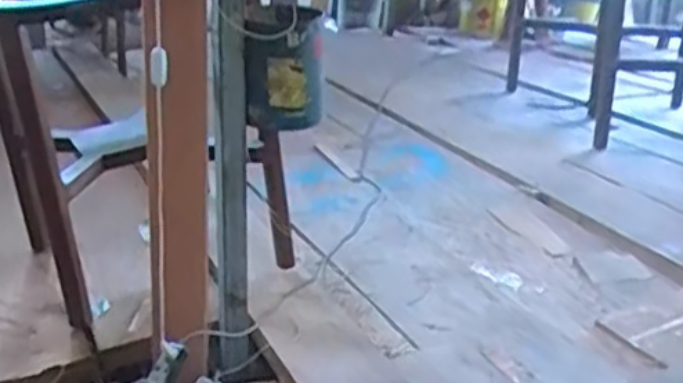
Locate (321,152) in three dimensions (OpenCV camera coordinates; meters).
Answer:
(-0.070, -0.135, 2.834)

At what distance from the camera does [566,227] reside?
2.29 meters

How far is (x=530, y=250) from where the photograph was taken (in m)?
2.18

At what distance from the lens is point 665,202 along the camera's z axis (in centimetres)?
242.6

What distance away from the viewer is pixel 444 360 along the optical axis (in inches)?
65.70

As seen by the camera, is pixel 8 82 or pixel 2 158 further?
pixel 2 158

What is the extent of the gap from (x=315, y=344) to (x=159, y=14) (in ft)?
2.44

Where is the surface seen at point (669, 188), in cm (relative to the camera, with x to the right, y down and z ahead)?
(100.5, -0.8, 252.1)

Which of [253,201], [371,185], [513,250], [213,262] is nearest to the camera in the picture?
[213,262]

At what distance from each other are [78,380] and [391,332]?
0.66 m

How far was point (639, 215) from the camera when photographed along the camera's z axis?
236.3cm

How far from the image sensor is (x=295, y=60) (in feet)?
4.74

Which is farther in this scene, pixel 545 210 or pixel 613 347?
pixel 545 210

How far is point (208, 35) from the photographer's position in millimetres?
1440

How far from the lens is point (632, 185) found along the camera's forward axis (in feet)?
8.33

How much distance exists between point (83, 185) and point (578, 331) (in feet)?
3.68

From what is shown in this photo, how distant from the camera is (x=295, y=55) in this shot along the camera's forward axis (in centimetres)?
144.0

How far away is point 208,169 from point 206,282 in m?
0.23

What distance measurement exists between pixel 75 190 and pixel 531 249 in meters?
1.18

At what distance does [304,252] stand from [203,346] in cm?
56.8

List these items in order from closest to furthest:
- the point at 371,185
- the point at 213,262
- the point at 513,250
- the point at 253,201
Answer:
the point at 213,262 < the point at 253,201 < the point at 513,250 < the point at 371,185

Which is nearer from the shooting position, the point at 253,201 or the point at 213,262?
the point at 213,262

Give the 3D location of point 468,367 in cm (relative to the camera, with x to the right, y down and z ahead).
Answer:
(25.5, 35.4, 164.7)
